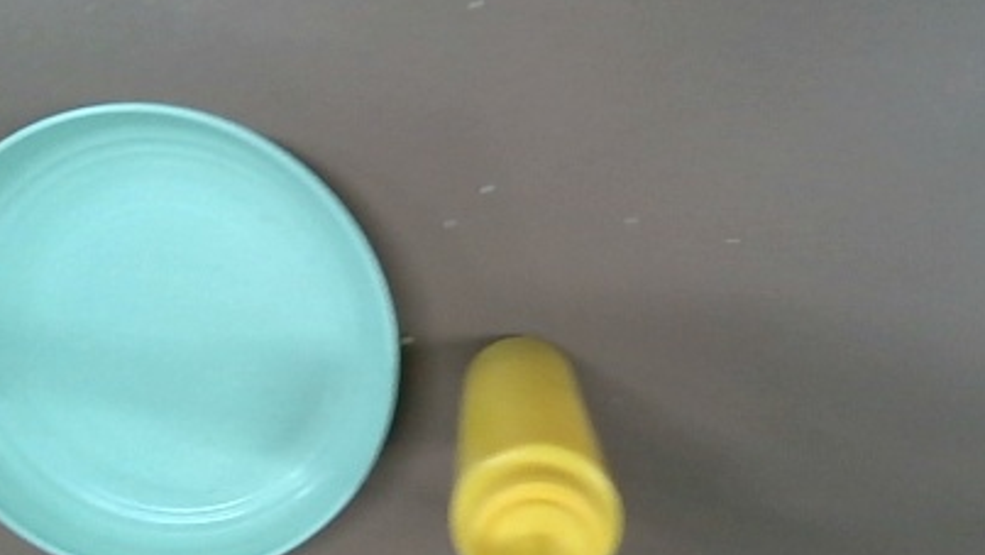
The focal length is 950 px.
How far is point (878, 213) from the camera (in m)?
0.39
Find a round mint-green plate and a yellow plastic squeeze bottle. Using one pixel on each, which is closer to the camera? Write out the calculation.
Round mint-green plate: pixel (150, 328), depth ~ 39.8 cm
Yellow plastic squeeze bottle: pixel (536, 504), depth ~ 26.1 cm
Depths: 26.1 < 39.8
Closer: yellow plastic squeeze bottle
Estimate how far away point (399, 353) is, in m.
0.40
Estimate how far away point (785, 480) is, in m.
0.41
